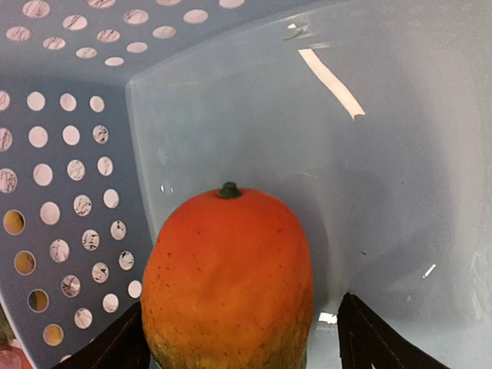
Using the camera on my hand, how far up or down is the green-orange mango located at [231, 277] from where I point? I need it in mm. 37 mm up
Depth reading at the green-orange mango located at [231, 277]? I need it in mm. ~66 mm
Q: lateral offset of the green-orange mango located at [231, 277] from the end effector's fingertips. I need it in mm. 4 mm to the left
